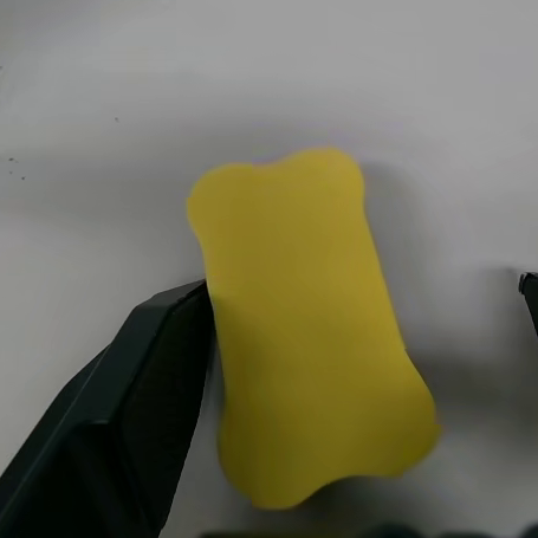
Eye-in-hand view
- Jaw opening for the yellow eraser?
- 3.3 cm
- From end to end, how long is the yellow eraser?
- 6.2 cm
